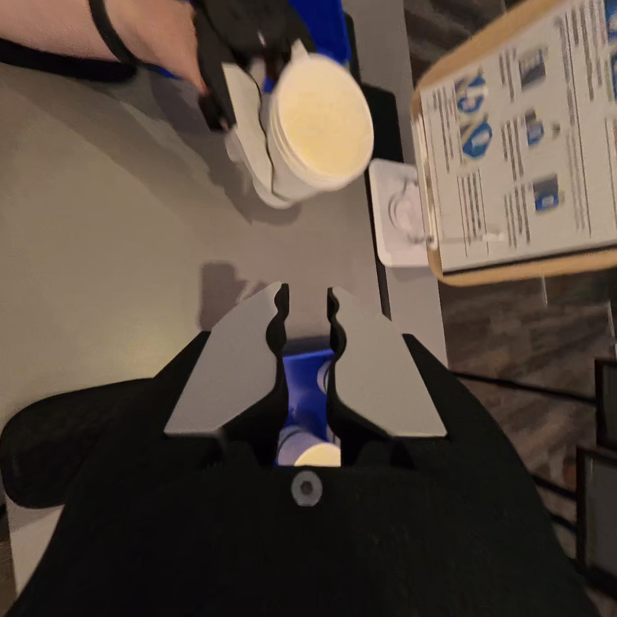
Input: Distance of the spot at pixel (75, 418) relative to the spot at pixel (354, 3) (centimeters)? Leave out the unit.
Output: 89.7
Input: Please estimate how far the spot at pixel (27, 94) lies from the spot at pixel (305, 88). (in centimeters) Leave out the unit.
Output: 37.6
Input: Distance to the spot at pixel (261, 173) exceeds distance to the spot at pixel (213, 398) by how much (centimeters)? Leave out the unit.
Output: 16.7
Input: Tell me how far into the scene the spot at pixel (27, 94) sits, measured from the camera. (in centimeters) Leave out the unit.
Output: 32.2
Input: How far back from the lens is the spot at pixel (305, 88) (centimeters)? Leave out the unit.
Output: 20.6
